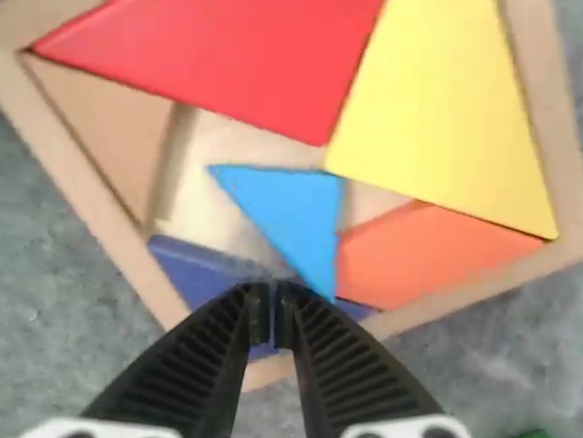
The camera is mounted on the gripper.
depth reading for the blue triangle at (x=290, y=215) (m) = 0.114
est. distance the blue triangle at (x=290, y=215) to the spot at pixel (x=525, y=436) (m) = 0.128
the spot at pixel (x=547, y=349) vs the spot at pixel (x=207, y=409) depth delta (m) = 0.062
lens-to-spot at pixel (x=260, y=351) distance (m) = 0.133
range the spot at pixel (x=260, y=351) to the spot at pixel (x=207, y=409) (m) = 0.051
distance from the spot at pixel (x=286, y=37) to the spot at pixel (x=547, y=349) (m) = 0.130
